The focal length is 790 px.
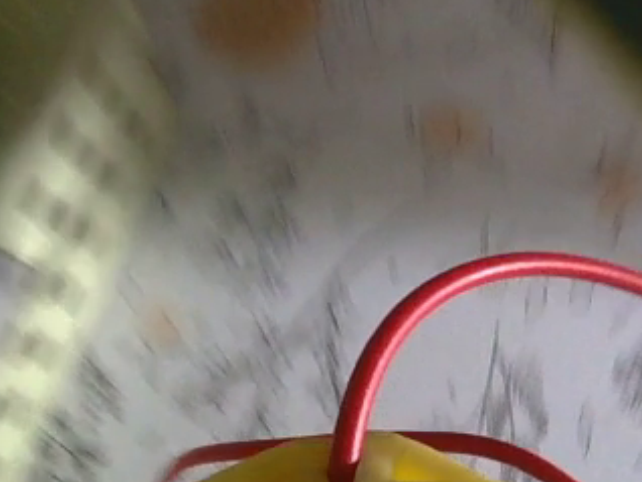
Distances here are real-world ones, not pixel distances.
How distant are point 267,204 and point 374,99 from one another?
1.65 inches

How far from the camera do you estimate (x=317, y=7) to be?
0.226m

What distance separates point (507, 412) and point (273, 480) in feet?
0.416

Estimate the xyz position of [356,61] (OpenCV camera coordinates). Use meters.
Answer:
(0.010, -0.051, 0.221)

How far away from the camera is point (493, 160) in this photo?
21.1 centimetres

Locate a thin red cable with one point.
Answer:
(590, 273)

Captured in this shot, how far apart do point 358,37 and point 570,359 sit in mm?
105

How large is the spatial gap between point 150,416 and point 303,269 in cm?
5.5

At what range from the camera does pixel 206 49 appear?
0.746 feet

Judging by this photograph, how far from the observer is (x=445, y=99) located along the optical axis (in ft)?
0.708

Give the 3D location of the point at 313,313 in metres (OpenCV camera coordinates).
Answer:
(-0.002, 0.019, 0.208)

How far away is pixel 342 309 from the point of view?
207 millimetres

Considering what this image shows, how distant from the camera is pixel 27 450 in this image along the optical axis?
0.202 metres

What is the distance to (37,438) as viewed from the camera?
206 mm

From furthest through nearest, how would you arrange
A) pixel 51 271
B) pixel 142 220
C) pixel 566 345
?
pixel 142 220 → pixel 566 345 → pixel 51 271

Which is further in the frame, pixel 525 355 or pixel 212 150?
pixel 212 150

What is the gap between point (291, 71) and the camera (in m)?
0.223
